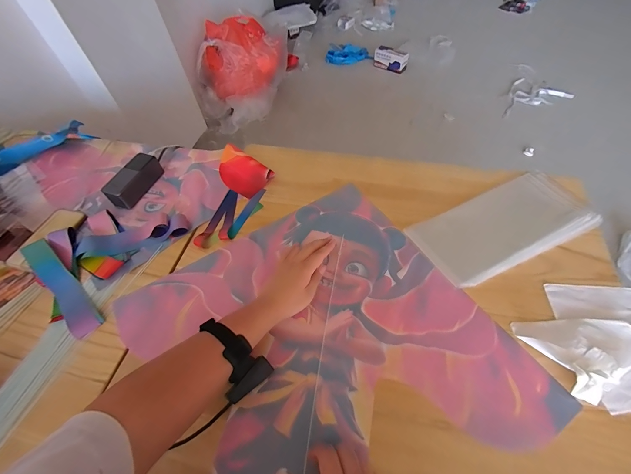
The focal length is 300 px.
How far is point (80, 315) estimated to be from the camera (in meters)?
0.51

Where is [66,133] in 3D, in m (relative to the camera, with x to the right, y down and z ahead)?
(-0.638, -0.264, 0.763)

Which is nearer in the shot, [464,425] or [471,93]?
[464,425]

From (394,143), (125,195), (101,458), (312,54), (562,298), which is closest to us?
(101,458)

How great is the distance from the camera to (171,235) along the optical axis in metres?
0.60

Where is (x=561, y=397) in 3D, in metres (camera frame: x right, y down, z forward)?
(0.338, 0.221, 0.409)

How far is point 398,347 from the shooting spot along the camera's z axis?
46.1 cm

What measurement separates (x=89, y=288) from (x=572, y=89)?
90.08 inches

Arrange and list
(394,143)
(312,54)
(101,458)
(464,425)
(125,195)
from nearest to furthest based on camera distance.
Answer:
(101,458) < (464,425) < (125,195) < (394,143) < (312,54)

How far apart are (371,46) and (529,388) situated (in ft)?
7.64

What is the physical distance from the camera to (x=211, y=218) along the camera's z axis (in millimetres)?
636

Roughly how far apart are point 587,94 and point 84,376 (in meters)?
2.33

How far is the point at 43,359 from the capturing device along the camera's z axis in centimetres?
47.6

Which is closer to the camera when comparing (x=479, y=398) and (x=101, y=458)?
(x=101, y=458)

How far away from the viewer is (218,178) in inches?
27.57

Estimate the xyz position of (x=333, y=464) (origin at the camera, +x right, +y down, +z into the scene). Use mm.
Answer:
(20, 257, 336)

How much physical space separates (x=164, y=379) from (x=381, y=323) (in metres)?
0.32

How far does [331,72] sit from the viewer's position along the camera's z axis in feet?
6.33

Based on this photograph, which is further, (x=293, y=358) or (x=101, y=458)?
(x=293, y=358)

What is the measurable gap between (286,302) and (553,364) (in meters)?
0.39

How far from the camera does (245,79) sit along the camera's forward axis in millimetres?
1594

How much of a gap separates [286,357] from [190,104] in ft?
4.99

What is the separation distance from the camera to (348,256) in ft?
1.84
